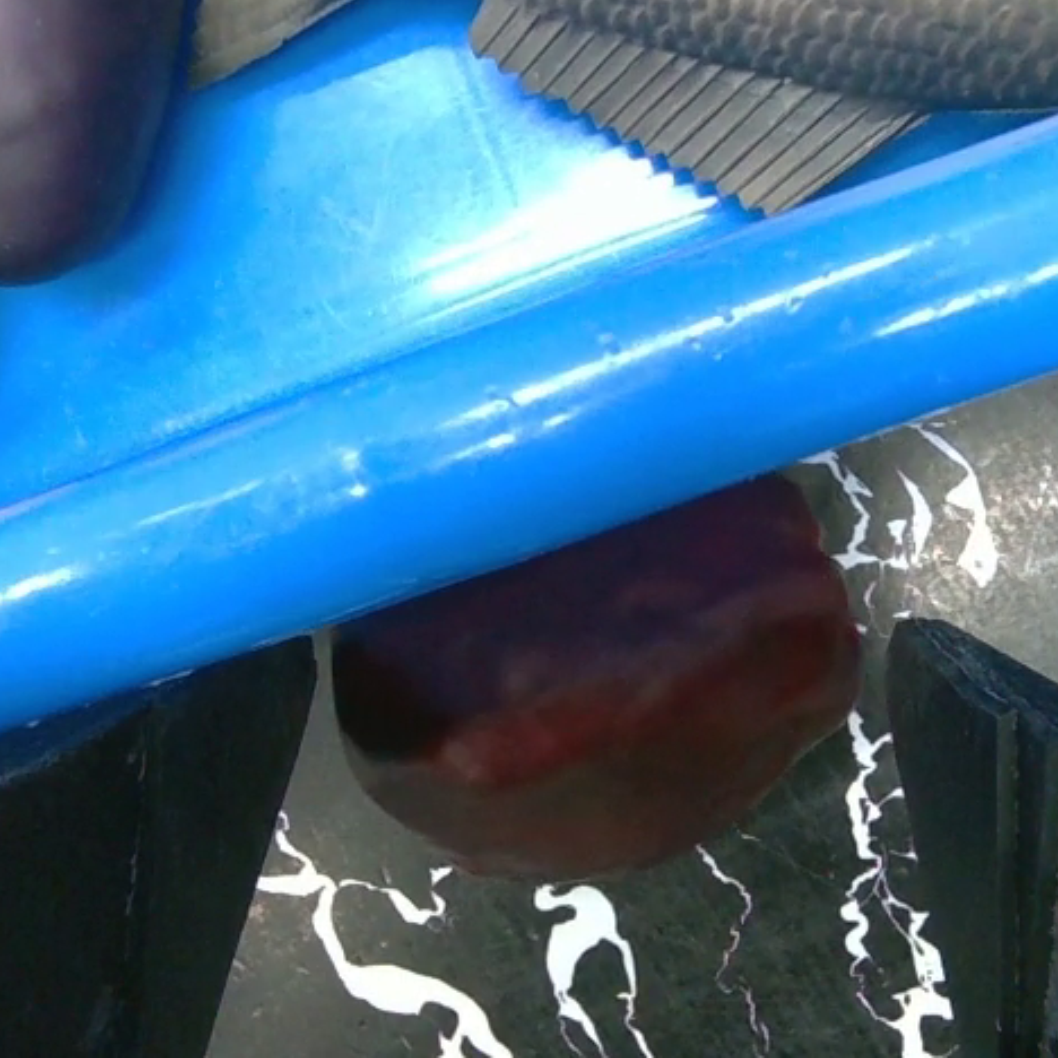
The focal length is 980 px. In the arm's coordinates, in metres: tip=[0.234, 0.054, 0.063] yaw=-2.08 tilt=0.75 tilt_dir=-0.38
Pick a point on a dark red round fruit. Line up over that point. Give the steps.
Dark red round fruit: pixel (586, 697)
Going straight down, the gripper lands at: (595, 638)
Gap right in the picture ~ 0.002 m
Gap up in the picture ~ -0.003 m
Picture right, in the arm's axes = (cos(yaw), sin(yaw)) = (cos(-2.08), sin(-2.08)) = (-0.487, -0.873)
Picture up, in the arm's axes = (-sin(yaw), cos(yaw)) = (0.873, -0.487)
Move = gap right * picture right + gap up * picture up = 0.002 * (-0.487, -0.873) + (-0.003) * (0.873, -0.487) = (-0.004, 0.000) m
New position = tip + move = (0.234, 0.054) + (-0.004, 0.000) = (0.230, 0.054) m
Length of the move = sqrt((-0.004)**2 + 0.000**2) = 0.004 m
Already lined up (within 0.02 m)? 0.004 < 0.02, so yes
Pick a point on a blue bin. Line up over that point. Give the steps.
Blue bin: pixel (453, 435)
Going straight down, the gripper lands at: (595, 638)
Gap right in the picture ~ -0.004 m
Gap up in the picture ~ 0.033 m
Picture right, in the arm's axes = (cos(yaw), sin(yaw)) = (cos(-2.08), sin(-2.08)) = (-0.487, -0.873)
Picture up, in the arm's axes = (-sin(yaw), cos(yaw)) = (0.873, -0.487)
Move = gap right * picture right + gap up * picture up = -0.004 * (-0.487, -0.873) + 0.033 * (0.873, -0.487) = (0.031, -0.013) m
New position = tip + move = (0.234, 0.054) + (0.031, -0.013) = (0.265, 0.041) m
Length of the move = sqrt(0.031**2 + (-0.013)**2) = 0.034 m
Already lined up (within 0.02 m)? 0.034 >= 0.02, so no
